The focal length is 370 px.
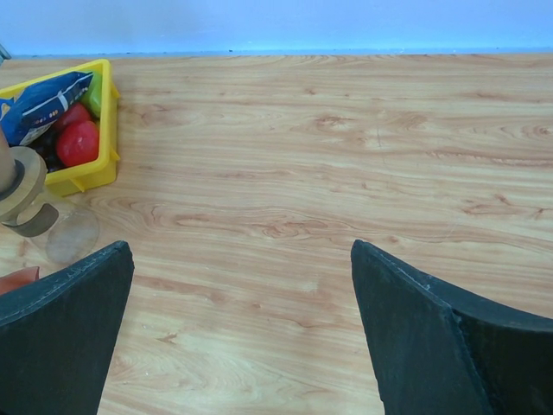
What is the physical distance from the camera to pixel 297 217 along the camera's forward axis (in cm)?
49.3

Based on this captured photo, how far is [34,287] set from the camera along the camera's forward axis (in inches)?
3.52

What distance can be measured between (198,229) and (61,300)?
417 mm

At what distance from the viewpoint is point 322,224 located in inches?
19.03

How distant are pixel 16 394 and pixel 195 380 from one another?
37.1cm

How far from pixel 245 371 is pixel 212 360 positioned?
4.0cm

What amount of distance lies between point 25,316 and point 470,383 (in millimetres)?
90

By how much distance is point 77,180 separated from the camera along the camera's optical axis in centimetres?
52.5

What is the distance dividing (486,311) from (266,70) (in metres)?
0.623

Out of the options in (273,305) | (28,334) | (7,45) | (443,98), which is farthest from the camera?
(7,45)

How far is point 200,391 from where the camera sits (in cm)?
39.9

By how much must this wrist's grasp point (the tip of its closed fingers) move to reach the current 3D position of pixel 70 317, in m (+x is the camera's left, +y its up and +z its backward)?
(0.033, -0.012, 0.057)

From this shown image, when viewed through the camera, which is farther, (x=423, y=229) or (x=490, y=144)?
(x=490, y=144)

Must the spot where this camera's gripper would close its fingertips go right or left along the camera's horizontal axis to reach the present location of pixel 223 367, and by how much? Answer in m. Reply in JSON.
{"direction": "left", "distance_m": 0.040}

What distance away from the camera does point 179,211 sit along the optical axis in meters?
0.519

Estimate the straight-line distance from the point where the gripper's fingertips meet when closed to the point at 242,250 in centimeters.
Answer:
33.3

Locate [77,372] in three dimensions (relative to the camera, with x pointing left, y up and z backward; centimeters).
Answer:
(5.4, -4.5, -9.6)

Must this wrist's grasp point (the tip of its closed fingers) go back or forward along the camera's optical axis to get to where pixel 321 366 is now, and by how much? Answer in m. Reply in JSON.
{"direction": "forward", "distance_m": 0.252}

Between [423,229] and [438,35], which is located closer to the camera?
[423,229]

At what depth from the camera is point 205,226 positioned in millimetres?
502

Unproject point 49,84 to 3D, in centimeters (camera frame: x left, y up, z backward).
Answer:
(33.0, 17.9, -50.6)

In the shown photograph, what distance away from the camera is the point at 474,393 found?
0.074 metres

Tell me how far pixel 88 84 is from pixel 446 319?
2.081 feet

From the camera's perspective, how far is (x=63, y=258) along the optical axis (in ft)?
1.586

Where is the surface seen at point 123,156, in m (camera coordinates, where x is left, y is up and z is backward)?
(0.252, 0.084, -0.587)

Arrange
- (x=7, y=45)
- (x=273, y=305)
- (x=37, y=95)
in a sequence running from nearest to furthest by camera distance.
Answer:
(x=273, y=305), (x=37, y=95), (x=7, y=45)
